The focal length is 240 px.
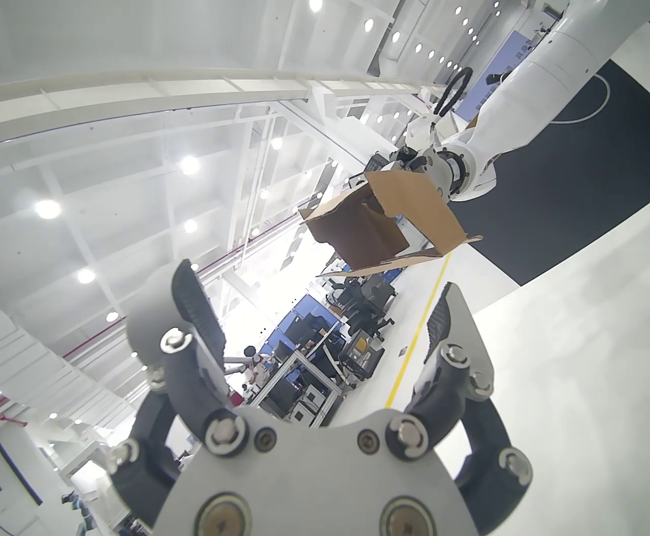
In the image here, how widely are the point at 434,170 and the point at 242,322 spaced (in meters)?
7.55

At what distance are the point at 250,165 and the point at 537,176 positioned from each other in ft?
22.90

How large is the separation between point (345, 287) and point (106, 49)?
225.82 inches

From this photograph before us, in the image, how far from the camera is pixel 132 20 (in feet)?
11.48

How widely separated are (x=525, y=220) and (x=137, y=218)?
7159 mm

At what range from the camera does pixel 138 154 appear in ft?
16.20

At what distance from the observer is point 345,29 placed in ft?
19.57

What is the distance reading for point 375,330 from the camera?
3889mm

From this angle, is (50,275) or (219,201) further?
(219,201)

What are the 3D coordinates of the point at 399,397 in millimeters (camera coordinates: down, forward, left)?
(1064, 2014, -696)

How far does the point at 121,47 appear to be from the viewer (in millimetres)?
3648

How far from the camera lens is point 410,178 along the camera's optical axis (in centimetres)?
20.6

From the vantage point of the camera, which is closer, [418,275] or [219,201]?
[418,275]

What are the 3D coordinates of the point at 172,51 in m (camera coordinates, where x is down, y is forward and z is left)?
(-4.129, 4.225, 2.712)

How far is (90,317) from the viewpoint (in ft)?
19.45

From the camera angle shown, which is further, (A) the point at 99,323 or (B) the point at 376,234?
(A) the point at 99,323

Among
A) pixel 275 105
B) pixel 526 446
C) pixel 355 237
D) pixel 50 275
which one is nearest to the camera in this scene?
pixel 355 237

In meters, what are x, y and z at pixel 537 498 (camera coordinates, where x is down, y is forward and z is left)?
(0.259, 0.239, -0.251)

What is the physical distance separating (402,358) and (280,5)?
724.8cm

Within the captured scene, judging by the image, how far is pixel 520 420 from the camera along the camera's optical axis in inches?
13.11

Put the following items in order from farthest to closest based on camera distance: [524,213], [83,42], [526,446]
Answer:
[83,42], [524,213], [526,446]

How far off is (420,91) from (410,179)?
906.6 centimetres

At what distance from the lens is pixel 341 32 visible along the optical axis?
19.647 feet
